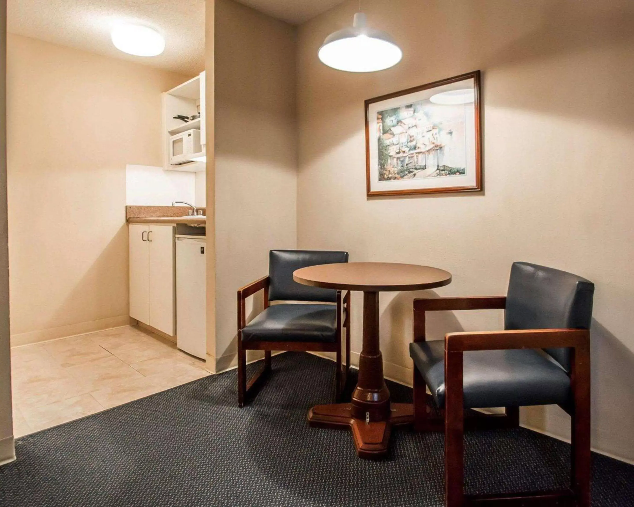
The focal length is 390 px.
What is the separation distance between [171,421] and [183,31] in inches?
111

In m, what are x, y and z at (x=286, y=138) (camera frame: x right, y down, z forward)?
(-0.23, -0.89, 3.02)

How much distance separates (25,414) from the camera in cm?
208

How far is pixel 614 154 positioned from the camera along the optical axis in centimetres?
163

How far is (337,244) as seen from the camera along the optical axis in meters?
2.82

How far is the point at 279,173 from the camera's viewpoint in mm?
2984

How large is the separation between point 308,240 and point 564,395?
6.59ft

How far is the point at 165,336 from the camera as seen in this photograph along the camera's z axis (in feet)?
11.0

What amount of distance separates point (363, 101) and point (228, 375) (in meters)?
2.03

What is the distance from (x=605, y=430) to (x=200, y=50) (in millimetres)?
3858

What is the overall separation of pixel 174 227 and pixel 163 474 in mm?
1834

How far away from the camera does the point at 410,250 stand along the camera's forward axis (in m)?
2.39

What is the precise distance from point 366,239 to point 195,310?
1.32 meters

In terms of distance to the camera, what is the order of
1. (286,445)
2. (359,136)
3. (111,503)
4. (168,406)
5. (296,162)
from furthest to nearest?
1. (296,162)
2. (359,136)
3. (168,406)
4. (286,445)
5. (111,503)

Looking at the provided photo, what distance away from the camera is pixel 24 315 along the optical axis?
3.20 m

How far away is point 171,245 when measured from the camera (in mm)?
3025

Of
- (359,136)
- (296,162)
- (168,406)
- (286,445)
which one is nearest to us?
(286,445)

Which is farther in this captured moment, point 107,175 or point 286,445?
point 107,175

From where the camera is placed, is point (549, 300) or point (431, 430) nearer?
point (549, 300)

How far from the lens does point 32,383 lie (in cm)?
246

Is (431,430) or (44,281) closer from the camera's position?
(431,430)

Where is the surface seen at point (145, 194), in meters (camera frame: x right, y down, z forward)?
(-1.68, -0.58, 3.85)

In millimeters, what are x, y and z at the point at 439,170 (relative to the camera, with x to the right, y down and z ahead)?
(693, -470, 2211)
